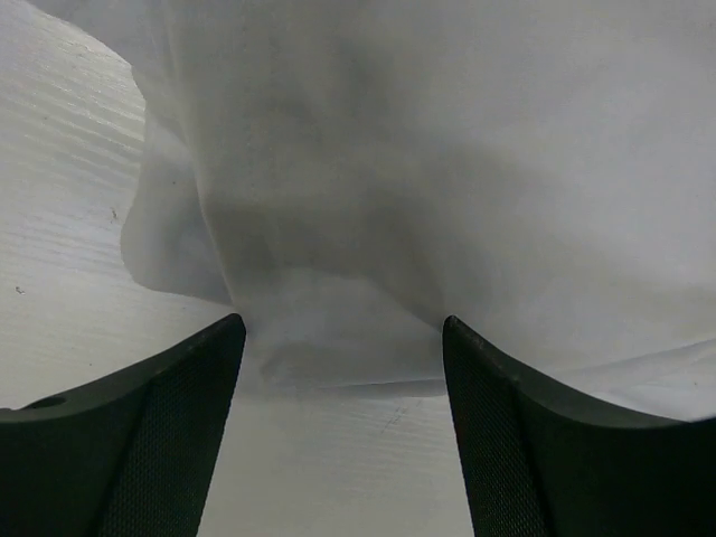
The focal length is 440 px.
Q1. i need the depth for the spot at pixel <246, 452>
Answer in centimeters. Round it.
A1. 20 centimeters

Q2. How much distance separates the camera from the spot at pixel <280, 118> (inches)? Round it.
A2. 5 inches

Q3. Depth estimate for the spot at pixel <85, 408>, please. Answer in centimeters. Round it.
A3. 7 centimeters

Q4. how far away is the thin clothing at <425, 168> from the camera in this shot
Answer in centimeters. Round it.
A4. 14 centimeters

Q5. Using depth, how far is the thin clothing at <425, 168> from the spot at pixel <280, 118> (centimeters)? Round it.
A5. 5 centimeters

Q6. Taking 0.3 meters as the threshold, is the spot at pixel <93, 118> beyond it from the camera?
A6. nope

